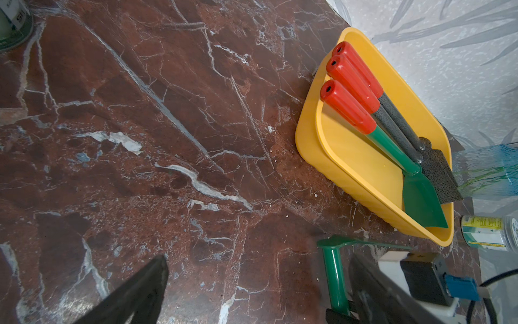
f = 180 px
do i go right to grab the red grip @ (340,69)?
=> yep
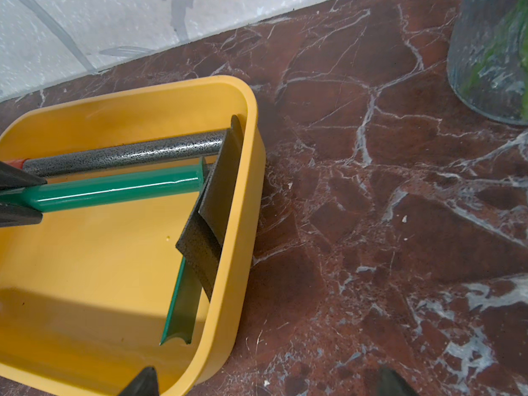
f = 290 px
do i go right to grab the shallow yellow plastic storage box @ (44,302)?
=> nope
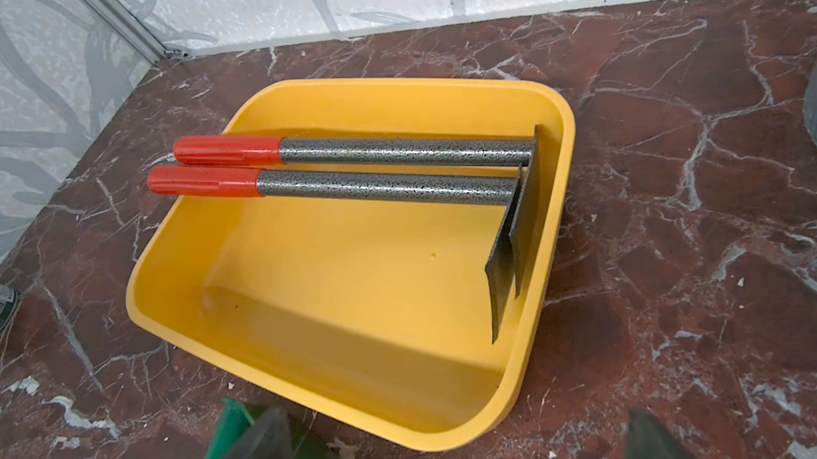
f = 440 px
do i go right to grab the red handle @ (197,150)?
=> nope
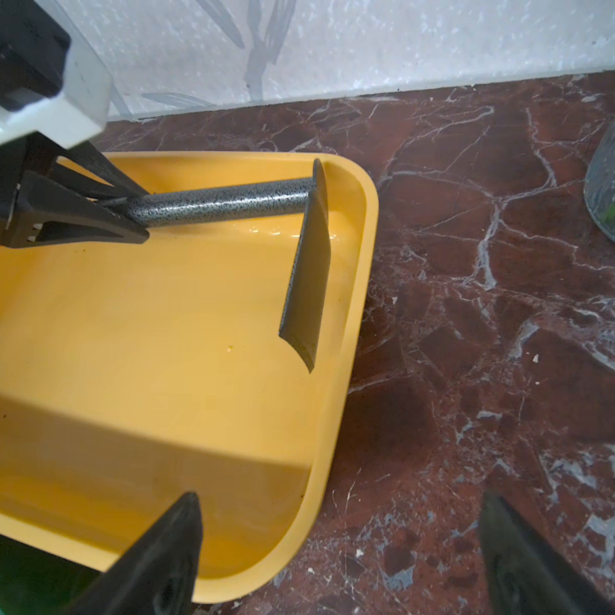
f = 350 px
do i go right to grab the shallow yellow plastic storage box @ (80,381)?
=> nope
